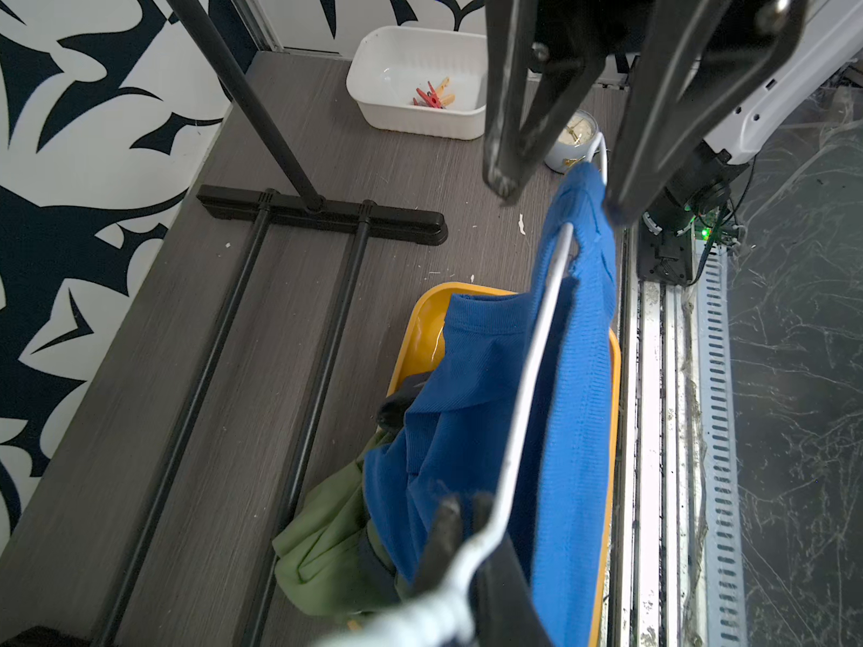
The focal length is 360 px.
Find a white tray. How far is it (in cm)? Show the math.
Pixel: (402, 57)
Edge pixels: (412, 133), (422, 29)
Size in the image = sqrt((422 - 412)^2 + (133 - 29)^2) = 104 px
Physical size: about 18.0 cm
Depth = focal length * physical size / size in the image = 360 * 18.0 / 104 = 62.3 cm
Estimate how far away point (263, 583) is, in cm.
38.5
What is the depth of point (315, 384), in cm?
45.0
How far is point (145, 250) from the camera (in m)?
0.560
